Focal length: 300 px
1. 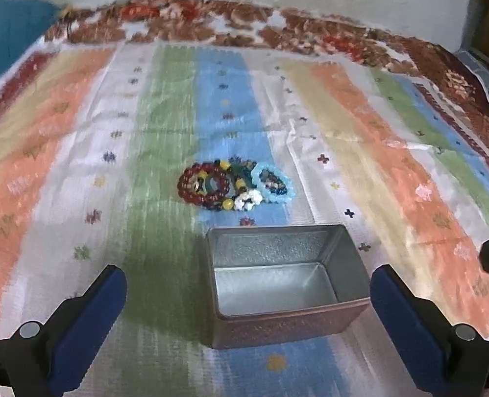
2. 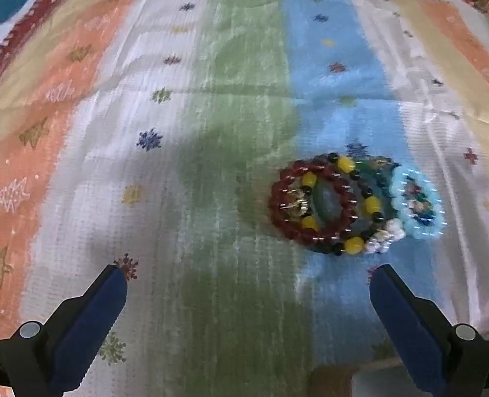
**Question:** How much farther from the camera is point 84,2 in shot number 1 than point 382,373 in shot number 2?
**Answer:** 67.8 cm

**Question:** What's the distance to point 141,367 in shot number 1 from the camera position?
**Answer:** 22.2 cm

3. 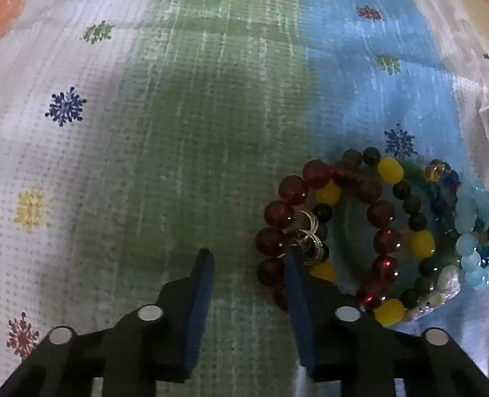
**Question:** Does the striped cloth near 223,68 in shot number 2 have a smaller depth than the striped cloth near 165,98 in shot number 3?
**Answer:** no

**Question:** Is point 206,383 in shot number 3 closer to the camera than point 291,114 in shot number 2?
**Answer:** yes

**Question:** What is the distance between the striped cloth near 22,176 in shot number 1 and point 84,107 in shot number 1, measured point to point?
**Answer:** 19.2 cm

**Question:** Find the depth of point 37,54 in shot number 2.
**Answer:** 31.7 cm

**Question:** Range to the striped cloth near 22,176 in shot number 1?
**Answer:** 34.6 cm

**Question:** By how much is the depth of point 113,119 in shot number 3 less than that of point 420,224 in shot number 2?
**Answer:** 8.3 cm

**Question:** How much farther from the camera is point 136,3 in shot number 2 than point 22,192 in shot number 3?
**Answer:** 25.3 cm

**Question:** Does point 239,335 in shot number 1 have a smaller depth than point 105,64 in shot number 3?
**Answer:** no

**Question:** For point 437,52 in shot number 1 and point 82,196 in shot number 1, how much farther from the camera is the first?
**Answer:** 62.9 cm

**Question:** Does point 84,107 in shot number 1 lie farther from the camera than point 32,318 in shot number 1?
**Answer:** yes

